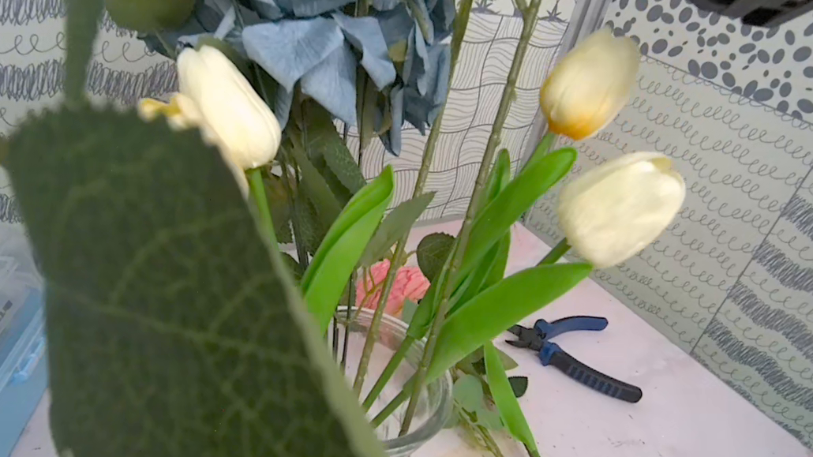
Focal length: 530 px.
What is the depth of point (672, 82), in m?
0.68
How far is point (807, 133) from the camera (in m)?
0.58
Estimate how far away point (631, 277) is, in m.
0.78
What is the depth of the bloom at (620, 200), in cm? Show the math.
Physical size ≈ 3.2 cm
Endpoints: (601, 165), (646, 246)
Apparent size = √((646 − 601)² + (246 − 165)²) = 93 px
Depth = focal length × physical size / apparent size = 530 × 3.2 / 93 = 18.2 cm
